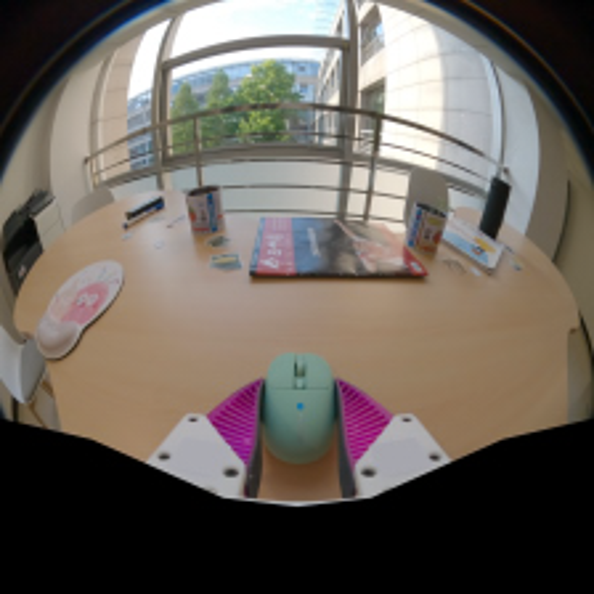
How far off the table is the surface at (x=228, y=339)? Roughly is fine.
It's 0 mm up.
